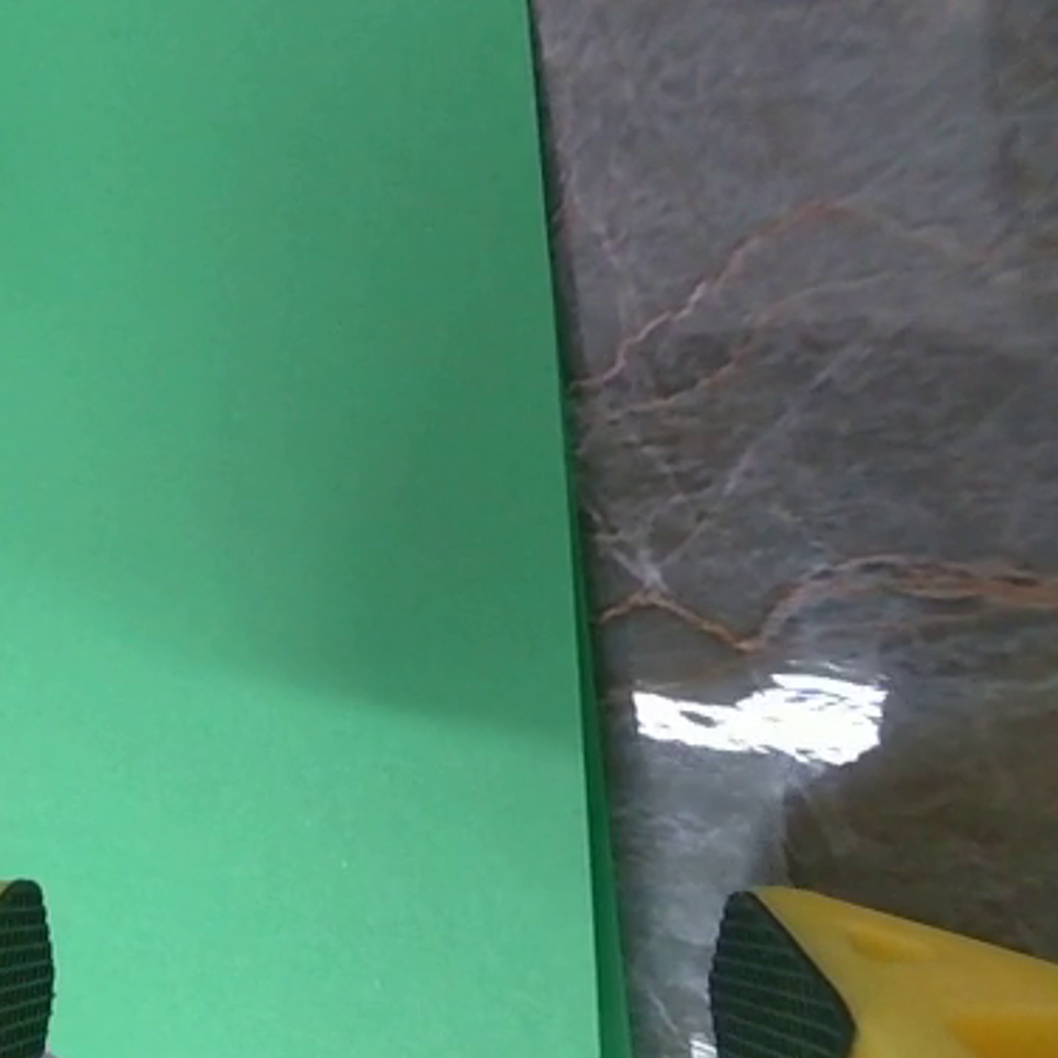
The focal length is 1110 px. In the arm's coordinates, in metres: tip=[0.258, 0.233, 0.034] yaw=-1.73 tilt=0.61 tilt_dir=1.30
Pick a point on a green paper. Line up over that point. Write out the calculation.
Green paper: at (176, 122)
Where the gripper would land: (493, 814)
Error right in the picture ≈ -0.035 m
Error up in the picture ≈ 0.063 m
Picture right, in the arm's axes = (cos(yaw), sin(yaw)) = (cos(-1.73), sin(-1.73)) = (-0.159, -0.987)
Picture up, in the arm's axes = (-sin(yaw), cos(yaw)) = (0.987, -0.159)
Move = error right * picture right + error up * picture up = -0.035 * (-0.159, -0.987) + 0.063 * (0.987, -0.159) = (0.068, 0.025) m
Target = tip + move = (0.258, 0.233) + (0.068, 0.025) = (0.326, 0.258) m
Distance to move = sqrt(0.068^2 + 0.025^2) = 0.072 m
Lined up before the move (within 0.02 m)? 0.072 >= 0.02, so no
